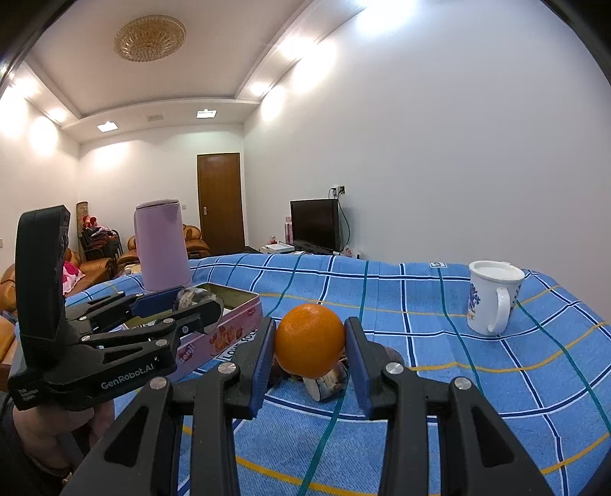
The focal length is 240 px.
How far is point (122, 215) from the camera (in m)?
3.229
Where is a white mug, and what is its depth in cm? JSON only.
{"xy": [495, 281], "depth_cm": 24.6}
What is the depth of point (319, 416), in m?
0.182
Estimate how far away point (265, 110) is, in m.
3.057
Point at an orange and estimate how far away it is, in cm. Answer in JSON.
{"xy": [310, 336], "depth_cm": 10.6}
